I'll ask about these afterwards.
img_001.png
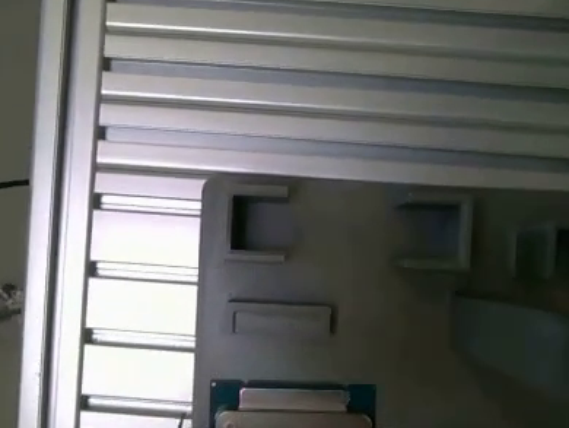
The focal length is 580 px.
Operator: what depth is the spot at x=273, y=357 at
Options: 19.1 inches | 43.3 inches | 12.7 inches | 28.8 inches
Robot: 12.7 inches
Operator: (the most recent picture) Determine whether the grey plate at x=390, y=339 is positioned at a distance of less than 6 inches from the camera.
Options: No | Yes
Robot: No
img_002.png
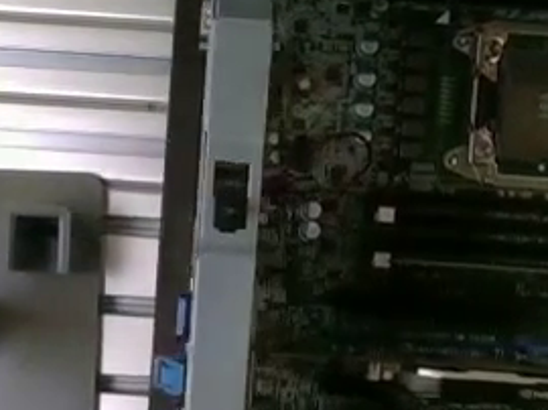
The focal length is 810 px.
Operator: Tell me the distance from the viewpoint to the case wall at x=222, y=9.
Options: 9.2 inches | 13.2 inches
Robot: 9.2 inches
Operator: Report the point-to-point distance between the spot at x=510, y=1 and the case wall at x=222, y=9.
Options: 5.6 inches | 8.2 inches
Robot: 8.2 inches
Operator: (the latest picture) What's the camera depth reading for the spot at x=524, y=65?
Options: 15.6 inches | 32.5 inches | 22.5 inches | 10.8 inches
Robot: 15.6 inches
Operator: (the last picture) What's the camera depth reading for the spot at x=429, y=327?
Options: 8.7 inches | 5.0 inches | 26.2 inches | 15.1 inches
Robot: 15.1 inches
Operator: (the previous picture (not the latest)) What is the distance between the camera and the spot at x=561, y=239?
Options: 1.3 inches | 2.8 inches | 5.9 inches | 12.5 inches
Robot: 12.5 inches
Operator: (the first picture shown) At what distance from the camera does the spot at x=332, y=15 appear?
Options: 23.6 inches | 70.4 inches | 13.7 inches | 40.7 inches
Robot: 13.7 inches
